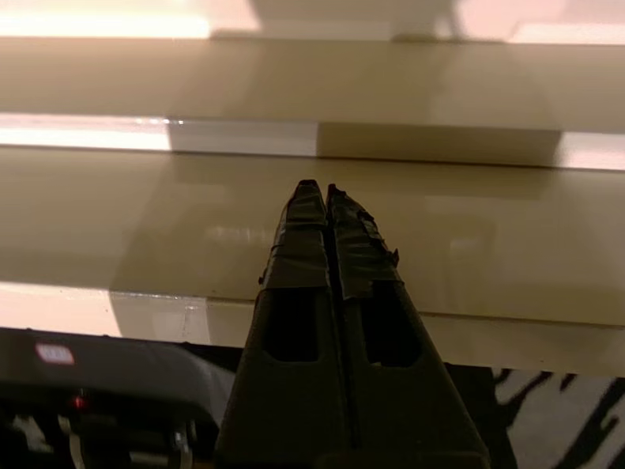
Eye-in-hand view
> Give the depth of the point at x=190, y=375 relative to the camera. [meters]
Roughly 0.443 meters from the viewpoint.
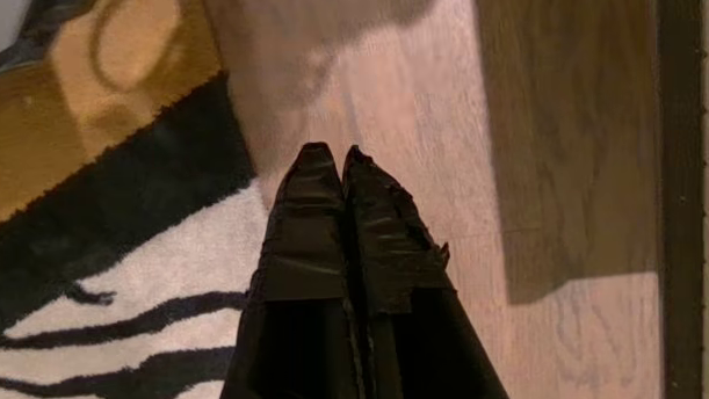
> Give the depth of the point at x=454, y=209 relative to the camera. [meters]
Roughly 0.602 meters from the viewpoint.
